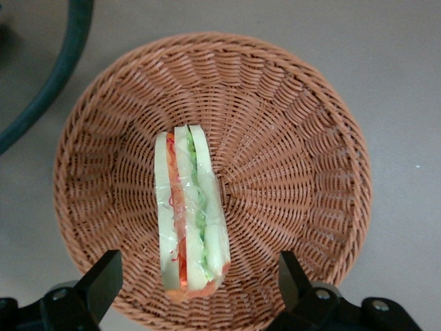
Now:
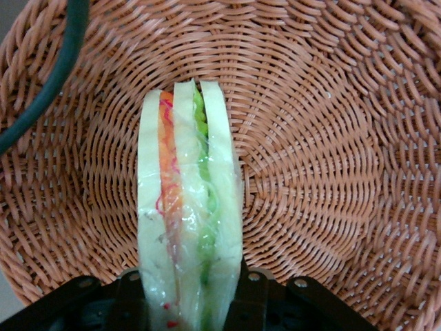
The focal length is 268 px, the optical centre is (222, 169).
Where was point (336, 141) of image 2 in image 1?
[280, 156]
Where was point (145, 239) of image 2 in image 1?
[160, 220]
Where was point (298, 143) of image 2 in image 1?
[254, 160]
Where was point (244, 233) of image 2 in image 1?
[225, 221]
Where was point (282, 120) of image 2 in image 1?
[243, 145]
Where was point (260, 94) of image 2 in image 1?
[228, 130]
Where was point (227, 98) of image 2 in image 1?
[207, 134]
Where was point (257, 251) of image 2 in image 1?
[235, 234]
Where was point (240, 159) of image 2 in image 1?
[218, 173]
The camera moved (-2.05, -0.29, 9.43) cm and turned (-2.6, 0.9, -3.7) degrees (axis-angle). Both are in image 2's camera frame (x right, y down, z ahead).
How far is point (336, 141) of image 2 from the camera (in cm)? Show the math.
In image 1: (280, 156)
Lens distortion: small
With the camera's turn undone = (280, 156) rotated by (2.6, -0.9, 3.7) degrees = (277, 147)
Shift in x = 277 - 336 = -59 px
Pixels from centre = 277 - 222 = 55 px
Depth = (focal length * move right - pixels from centre * move ahead) / shift = (268 * (-2.05) - 55 * 9.43) / (-59) = (-549.4 - 518.65) / (-59) = -1068.05 / (-59) = 18.1 cm
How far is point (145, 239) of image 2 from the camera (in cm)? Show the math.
In image 1: (160, 220)
Lens distortion: small
With the camera's turn undone = (160, 220) rotated by (2.6, -0.9, 3.7) degrees = (153, 203)
Shift in y = 203 - 239 = -36 px
Pixels from centre = 203 - 169 = 34 px
Depth = (focal length * move down - pixels from centre * move ahead) / shift = (268 * (-0.29) - 34 * 9.43) / (-36) = (-77.72 - 320.62) / (-36) = -398.34 / (-36) = 11.1 cm
